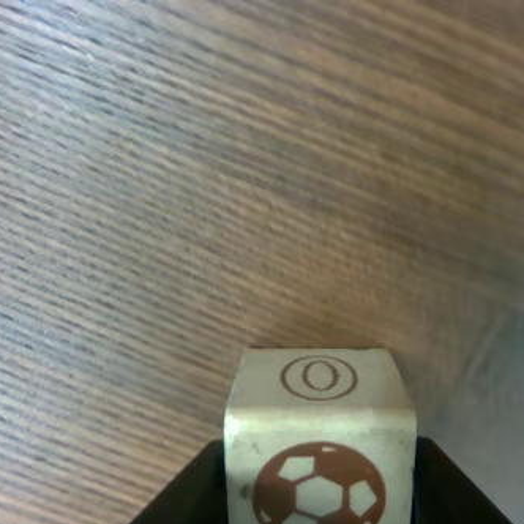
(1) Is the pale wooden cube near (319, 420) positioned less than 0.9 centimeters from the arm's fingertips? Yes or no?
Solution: no
